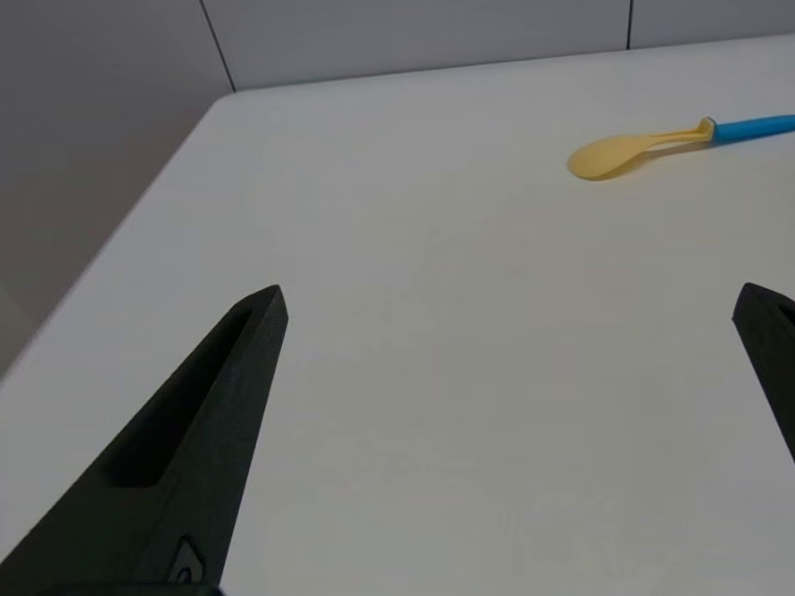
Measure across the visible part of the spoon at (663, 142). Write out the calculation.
Physical size ≈ 15.4 cm
Edge pixels: (567, 167), (767, 116)
Apparent size = sqrt((767 - 567)^2 + (167 - 116)^2) = 206 px
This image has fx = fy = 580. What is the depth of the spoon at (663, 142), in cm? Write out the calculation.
Distance from the camera = focal length * physical size / apparent size = 580 * 15.4 / 206 = 43.4 cm
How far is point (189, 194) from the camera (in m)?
0.453
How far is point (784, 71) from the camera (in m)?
0.499
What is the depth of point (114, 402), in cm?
29.6
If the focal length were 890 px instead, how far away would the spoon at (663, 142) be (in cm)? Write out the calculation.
Distance from the camera = focal length * physical size / apparent size = 890 * 15.4 / 206 = 66.5 cm
